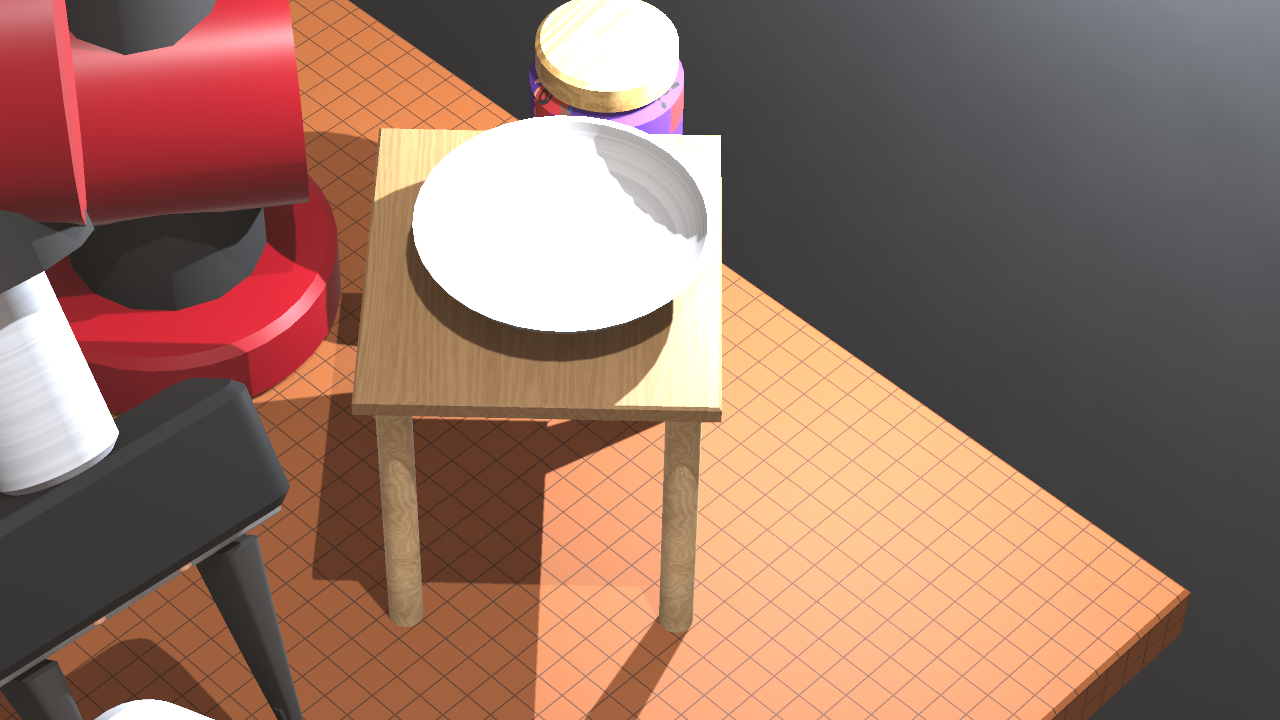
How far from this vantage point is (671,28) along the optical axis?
1.25m

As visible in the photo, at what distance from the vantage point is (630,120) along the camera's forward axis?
1.24 m

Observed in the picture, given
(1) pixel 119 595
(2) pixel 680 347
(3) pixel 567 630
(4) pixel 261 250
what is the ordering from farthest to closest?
1. (4) pixel 261 250
2. (3) pixel 567 630
3. (2) pixel 680 347
4. (1) pixel 119 595

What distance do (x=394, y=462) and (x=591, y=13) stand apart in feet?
0.69

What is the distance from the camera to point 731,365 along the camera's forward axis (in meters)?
1.32

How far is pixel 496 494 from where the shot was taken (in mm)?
1276

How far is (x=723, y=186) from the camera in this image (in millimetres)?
1596

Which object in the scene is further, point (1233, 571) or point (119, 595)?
point (1233, 571)

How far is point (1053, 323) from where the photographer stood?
1461 millimetres

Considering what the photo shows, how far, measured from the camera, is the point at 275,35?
1210 mm

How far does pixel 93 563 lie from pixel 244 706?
0.729 ft

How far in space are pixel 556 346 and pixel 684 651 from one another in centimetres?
15.0

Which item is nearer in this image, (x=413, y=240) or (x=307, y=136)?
(x=413, y=240)

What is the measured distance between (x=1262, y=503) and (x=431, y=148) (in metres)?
0.44

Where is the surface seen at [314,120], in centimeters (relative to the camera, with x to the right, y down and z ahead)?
(-14.4, -10.6, 141.9)

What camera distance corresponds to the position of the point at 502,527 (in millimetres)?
1265

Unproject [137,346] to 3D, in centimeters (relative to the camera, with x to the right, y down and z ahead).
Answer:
(-20.1, -0.5, 127.9)
